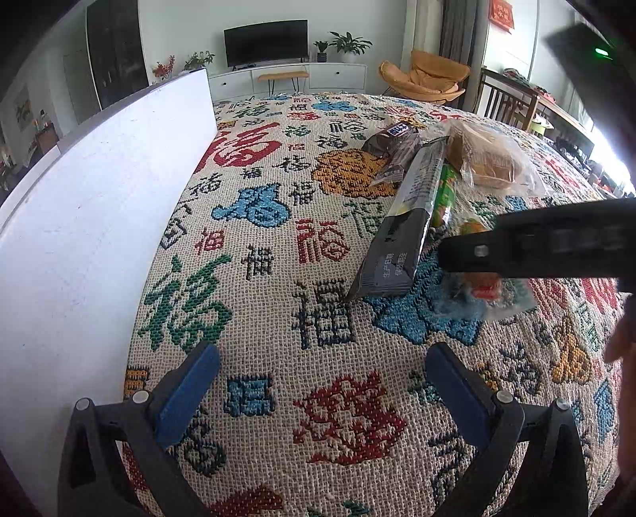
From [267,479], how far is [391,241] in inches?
5.04

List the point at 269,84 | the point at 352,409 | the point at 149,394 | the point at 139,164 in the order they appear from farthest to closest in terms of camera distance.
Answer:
1. the point at 269,84
2. the point at 139,164
3. the point at 352,409
4. the point at 149,394

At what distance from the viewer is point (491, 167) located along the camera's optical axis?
0.547 feet

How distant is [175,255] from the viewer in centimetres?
14.6

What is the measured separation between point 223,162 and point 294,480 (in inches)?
10.30

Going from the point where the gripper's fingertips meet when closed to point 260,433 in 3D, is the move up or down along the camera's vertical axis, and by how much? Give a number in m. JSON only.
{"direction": "down", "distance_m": 0.034}

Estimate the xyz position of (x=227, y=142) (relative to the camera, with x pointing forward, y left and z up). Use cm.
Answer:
(24.9, 11.3, 15.7)

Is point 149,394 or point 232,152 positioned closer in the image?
point 149,394

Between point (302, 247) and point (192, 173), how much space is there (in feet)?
0.52

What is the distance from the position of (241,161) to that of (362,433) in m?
0.24

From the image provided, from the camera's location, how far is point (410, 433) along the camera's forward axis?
87 mm

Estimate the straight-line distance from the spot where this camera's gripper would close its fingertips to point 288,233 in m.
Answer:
0.07

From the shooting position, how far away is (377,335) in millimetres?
116

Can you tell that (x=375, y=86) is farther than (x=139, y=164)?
Yes

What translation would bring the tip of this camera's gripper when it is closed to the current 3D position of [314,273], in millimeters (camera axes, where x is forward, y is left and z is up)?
(7, 4, 35)

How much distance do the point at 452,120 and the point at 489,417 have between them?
0.890 ft

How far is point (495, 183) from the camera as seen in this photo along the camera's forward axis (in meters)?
0.18

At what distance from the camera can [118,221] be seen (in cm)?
10.1

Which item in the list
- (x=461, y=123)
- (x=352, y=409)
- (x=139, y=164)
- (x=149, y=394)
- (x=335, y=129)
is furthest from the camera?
(x=335, y=129)

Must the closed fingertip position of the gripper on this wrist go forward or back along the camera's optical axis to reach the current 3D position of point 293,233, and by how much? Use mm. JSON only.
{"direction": "forward", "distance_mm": 26}

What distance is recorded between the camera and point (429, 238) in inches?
6.08

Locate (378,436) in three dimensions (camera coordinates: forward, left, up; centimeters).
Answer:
(8.7, -2.4, -7.0)

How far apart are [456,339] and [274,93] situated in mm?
2699

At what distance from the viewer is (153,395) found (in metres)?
0.06

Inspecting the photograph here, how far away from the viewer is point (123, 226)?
106 millimetres

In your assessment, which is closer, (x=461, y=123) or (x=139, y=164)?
(x=139, y=164)

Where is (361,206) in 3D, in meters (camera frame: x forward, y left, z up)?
(0.174, -0.029, 0.050)
